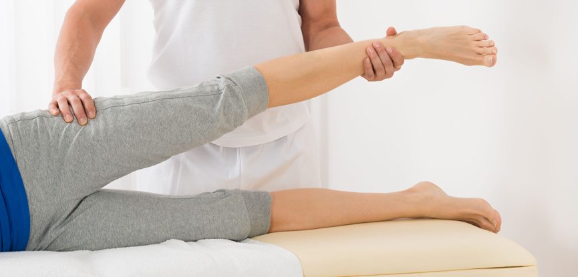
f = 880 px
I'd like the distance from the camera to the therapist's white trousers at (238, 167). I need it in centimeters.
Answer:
212.9 cm
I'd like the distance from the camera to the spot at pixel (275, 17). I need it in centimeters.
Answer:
216.0 cm
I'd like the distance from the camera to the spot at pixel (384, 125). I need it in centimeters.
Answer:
276.1 cm
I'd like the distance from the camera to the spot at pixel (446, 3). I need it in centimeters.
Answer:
237.4 cm
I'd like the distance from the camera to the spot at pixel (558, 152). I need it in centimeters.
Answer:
197.3 cm
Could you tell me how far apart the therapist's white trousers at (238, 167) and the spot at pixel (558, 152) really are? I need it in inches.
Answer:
29.1 in
